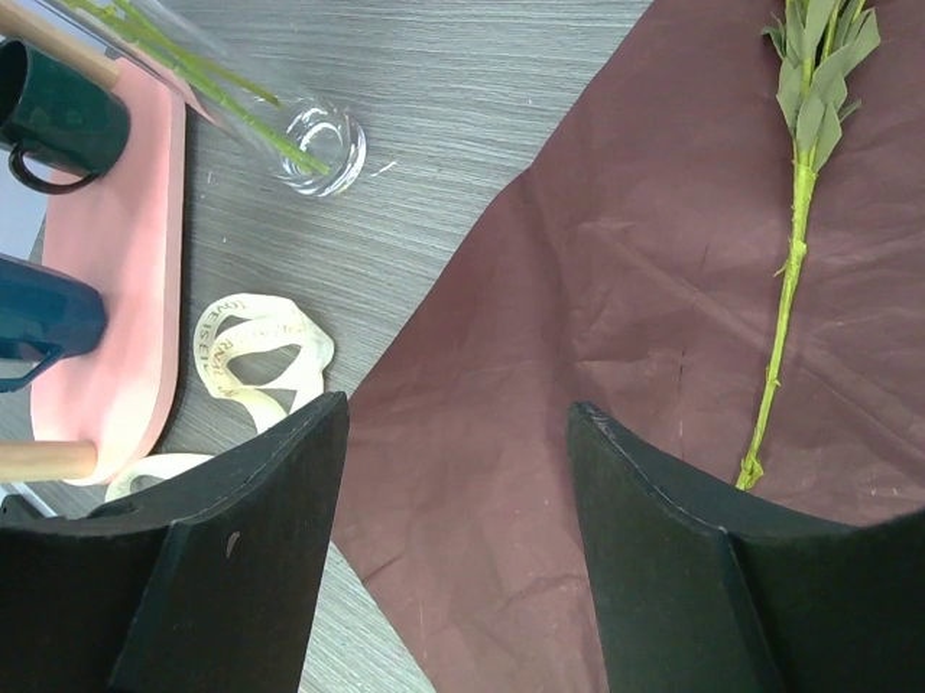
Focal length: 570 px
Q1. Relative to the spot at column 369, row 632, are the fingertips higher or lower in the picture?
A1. higher

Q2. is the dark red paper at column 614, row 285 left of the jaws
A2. no

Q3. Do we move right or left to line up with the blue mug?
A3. left

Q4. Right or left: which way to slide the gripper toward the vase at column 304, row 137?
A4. left

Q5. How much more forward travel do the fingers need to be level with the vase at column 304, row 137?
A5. 27.4 cm

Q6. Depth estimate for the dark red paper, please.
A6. 31.2 cm

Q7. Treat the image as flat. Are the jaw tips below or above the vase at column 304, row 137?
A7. below

